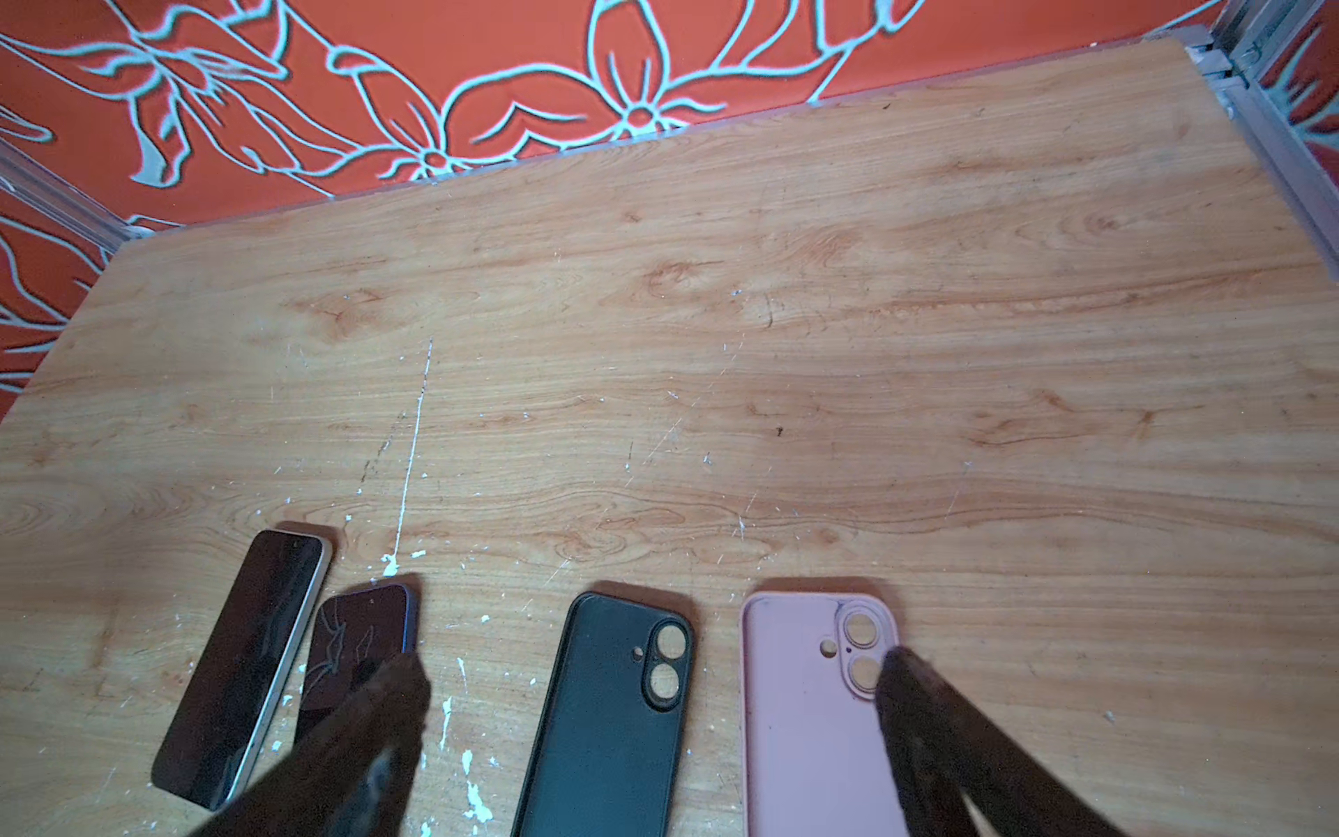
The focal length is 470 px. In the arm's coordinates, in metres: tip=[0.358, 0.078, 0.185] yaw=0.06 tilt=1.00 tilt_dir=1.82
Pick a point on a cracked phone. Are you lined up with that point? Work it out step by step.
Cracked phone: pixel (358, 630)
Going straight down, the gripper lands at: (739, 677)
Gap right in the picture ≈ -0.233 m
Gap up in the picture ≈ 0.026 m
Picture right, in the arm's axes = (cos(yaw), sin(yaw)) = (cos(0.06), sin(0.06)) = (0.998, 0.060)
Picture up, in the arm's axes = (-sin(yaw), cos(yaw)) = (-0.060, 0.998)
Move = gap right * picture right + gap up * picture up = -0.233 * (0.998, 0.060) + 0.026 * (-0.060, 0.998) = (-0.234, 0.012) m
Target = tip + move = (0.358, 0.078) + (-0.234, 0.012) = (0.124, 0.090) m
Distance to move = sqrt((-0.234)^2 + 0.012^2) = 0.234 m
Lined up (within 0.02 m)? 0.234 >= 0.02, so no
